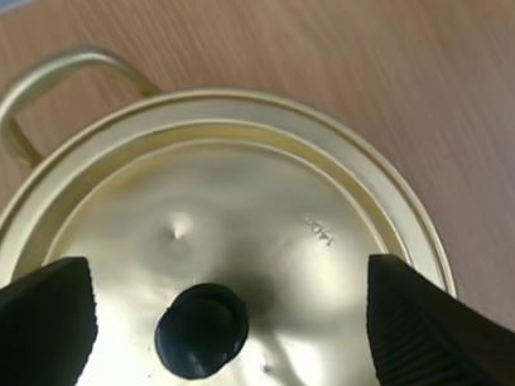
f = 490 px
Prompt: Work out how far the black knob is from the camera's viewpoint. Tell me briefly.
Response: About 14.6 cm from the camera.

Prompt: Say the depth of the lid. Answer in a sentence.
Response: It's roughly 18.3 cm from the lens.

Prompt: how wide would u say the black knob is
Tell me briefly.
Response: Roughly 2.5 cm.

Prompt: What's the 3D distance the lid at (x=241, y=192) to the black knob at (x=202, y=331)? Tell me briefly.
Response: Looks like 5.4 cm.

